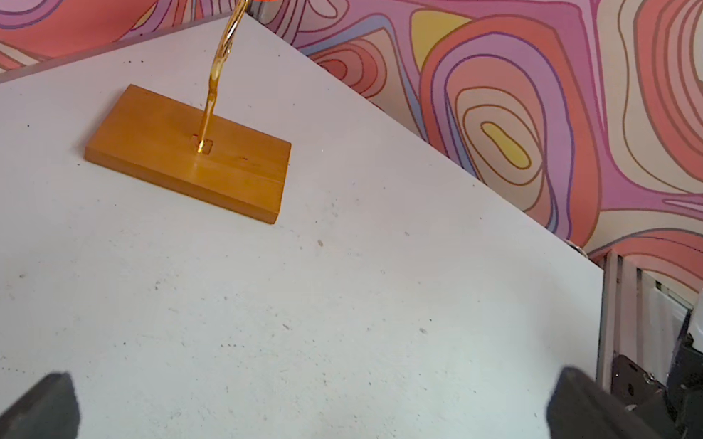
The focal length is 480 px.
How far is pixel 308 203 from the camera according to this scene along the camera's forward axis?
58.0 cm

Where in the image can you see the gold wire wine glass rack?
(189, 154)

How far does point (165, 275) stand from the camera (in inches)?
17.36

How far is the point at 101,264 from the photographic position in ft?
1.378

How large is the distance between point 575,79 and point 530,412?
0.422 meters

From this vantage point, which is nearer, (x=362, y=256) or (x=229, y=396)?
(x=229, y=396)

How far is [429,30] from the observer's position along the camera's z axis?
751 mm

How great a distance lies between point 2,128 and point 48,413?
1.631 ft

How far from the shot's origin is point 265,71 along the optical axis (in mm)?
721

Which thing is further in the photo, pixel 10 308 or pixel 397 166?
pixel 397 166

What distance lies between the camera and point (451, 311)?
0.565 metres

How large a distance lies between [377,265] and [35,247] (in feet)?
1.129

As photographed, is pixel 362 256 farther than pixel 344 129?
No

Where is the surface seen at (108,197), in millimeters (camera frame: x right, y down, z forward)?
(-246, -21, 464)

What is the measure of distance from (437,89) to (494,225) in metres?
0.232

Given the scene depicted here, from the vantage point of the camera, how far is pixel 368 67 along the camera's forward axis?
83.3 cm

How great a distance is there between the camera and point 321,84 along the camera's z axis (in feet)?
2.506

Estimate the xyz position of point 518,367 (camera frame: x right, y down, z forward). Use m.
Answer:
(0.173, 0.140, 0.558)
